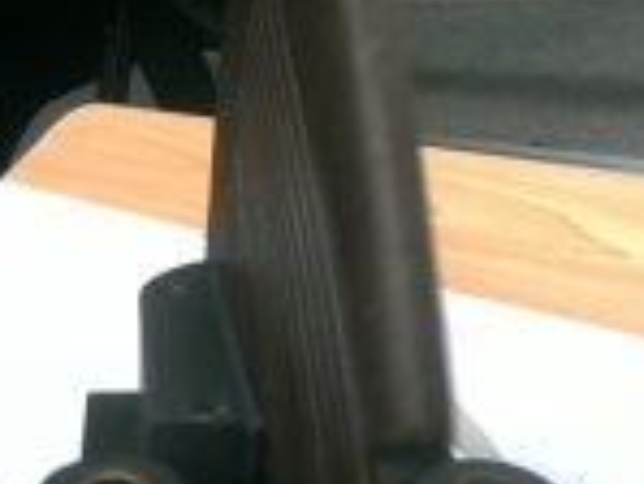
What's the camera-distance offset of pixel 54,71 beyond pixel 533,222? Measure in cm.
102.9 centimetres.

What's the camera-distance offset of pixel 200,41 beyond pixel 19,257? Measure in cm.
104.4 centimetres.

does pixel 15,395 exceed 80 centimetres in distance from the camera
No.

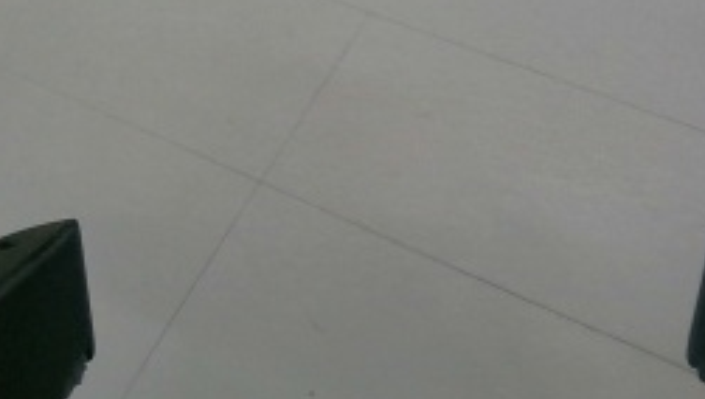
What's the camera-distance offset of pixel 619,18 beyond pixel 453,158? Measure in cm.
3.5 centimetres.

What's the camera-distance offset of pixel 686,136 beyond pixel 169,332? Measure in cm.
3.9 centimetres.

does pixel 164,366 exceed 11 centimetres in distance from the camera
Yes.

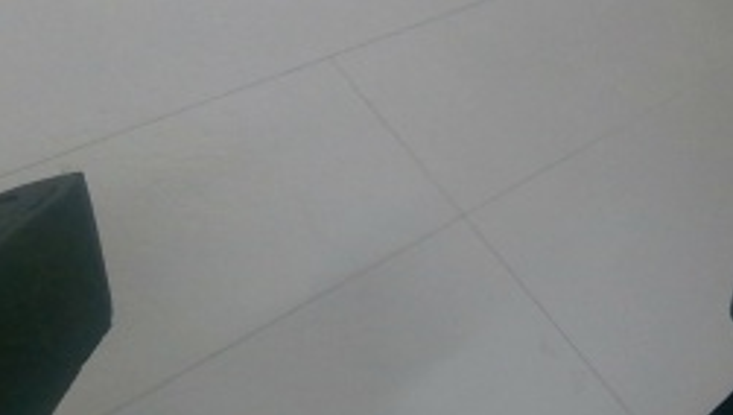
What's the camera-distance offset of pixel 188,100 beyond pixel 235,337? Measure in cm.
5.1 centimetres.

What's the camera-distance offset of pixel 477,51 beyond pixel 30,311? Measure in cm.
22.7 centimetres.

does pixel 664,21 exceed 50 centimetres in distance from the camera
No.

